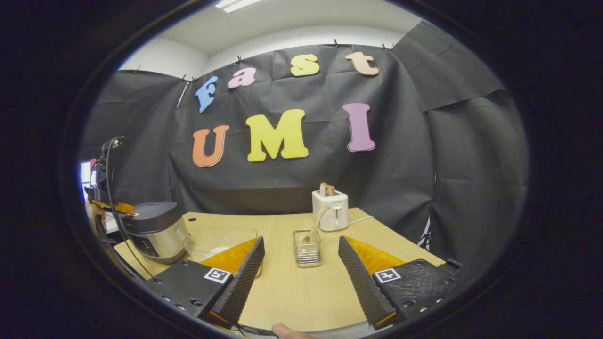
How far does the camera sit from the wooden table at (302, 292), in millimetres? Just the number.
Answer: 268
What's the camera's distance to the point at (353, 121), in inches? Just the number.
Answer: 29.0
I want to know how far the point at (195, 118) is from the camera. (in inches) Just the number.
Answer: 34.1
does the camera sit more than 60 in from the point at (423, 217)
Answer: No
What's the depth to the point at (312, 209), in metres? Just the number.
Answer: 0.844
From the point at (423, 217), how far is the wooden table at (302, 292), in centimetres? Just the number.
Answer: 87.1
